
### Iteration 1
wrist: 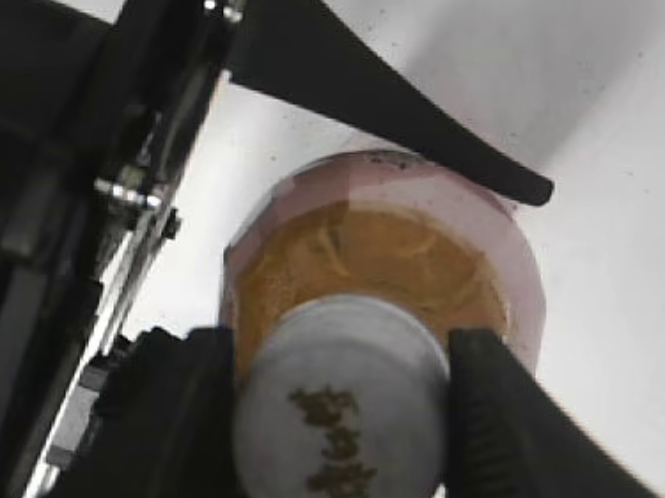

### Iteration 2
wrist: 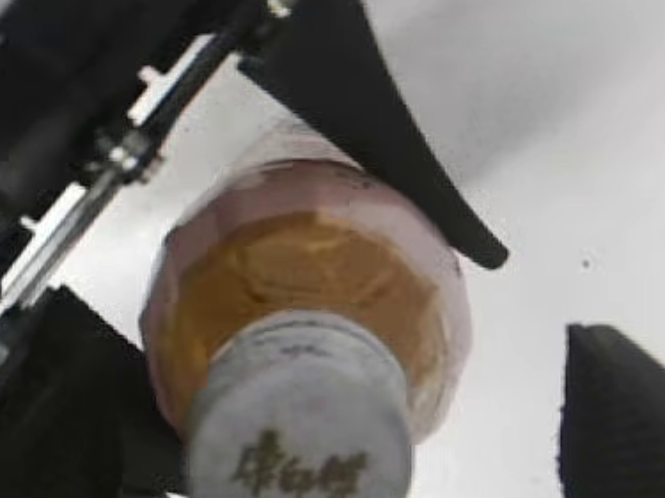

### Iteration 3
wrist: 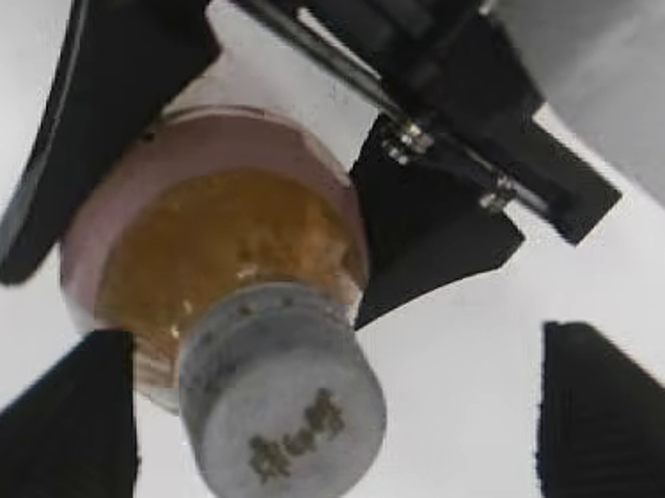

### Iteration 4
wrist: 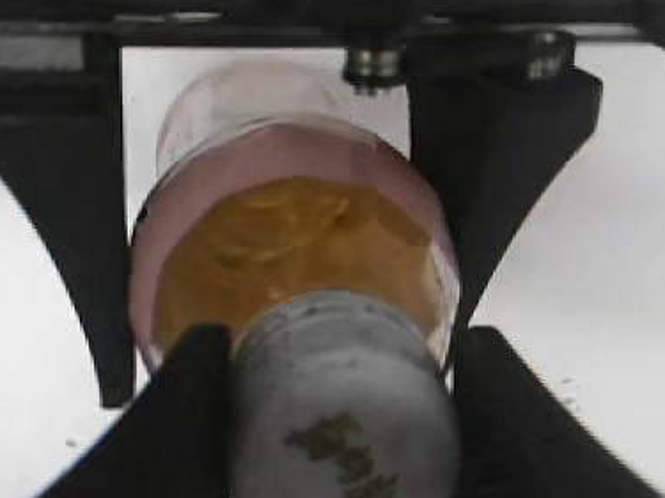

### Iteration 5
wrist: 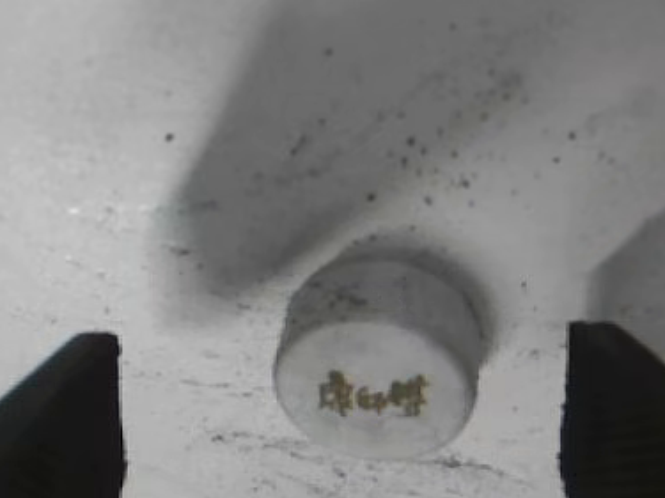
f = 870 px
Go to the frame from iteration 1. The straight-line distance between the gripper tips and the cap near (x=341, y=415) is 1 cm.
